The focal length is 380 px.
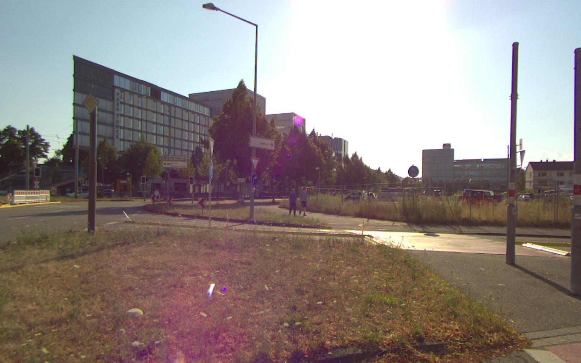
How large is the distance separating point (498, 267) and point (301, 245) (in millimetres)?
3883

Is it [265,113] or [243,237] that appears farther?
[265,113]

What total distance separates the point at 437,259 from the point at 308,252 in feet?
9.09

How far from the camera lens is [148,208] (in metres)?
22.5

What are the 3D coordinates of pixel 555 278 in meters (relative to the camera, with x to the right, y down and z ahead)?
(4.41, 1.57, 6.58)

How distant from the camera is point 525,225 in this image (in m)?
16.1

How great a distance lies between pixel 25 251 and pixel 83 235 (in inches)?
73.5

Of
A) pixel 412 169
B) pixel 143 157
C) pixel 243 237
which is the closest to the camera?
pixel 243 237

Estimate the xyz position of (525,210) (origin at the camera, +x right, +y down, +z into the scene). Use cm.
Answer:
(1064, 128, 1787)

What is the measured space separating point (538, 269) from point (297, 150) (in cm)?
5815

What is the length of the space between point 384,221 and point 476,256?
914cm

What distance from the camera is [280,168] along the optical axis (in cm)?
5689

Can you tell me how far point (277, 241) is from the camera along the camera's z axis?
873 cm

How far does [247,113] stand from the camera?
45219 mm

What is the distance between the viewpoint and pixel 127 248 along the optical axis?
733 cm

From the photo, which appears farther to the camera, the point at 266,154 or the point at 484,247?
the point at 266,154

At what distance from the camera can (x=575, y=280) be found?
20.0ft

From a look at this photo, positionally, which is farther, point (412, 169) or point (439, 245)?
point (412, 169)

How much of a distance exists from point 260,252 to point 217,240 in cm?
172

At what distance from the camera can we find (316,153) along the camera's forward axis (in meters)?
65.9

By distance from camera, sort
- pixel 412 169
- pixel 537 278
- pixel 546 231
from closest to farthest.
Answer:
pixel 537 278 < pixel 546 231 < pixel 412 169

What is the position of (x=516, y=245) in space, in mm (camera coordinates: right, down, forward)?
(6142, 1666, 10683)

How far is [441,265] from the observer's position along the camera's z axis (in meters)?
7.45
